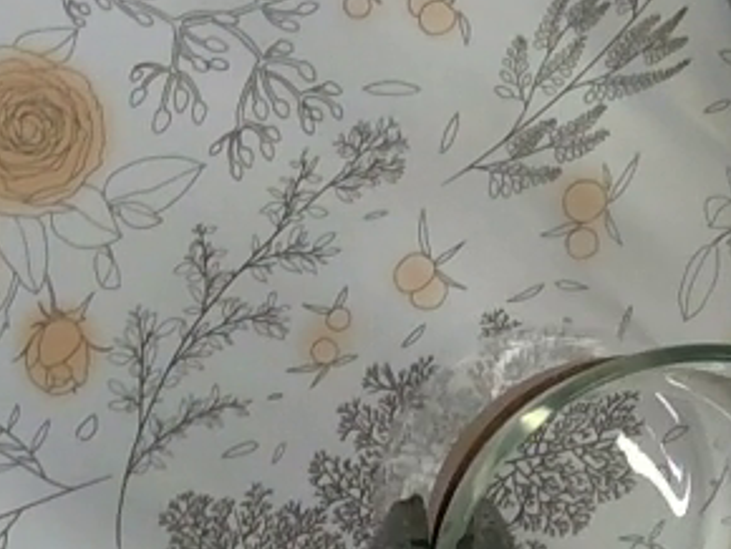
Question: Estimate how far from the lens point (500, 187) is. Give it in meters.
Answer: 0.257

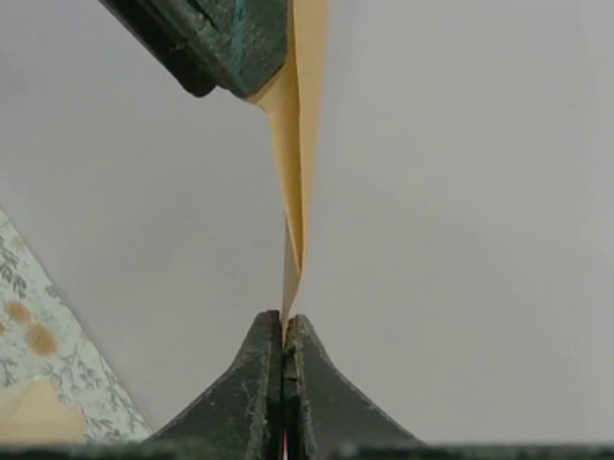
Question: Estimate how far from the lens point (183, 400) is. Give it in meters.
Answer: 0.733

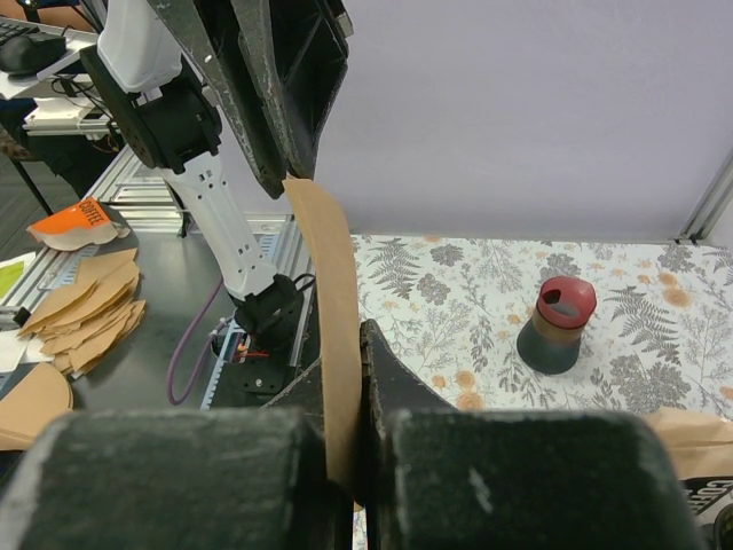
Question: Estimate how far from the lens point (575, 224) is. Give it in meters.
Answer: 0.896

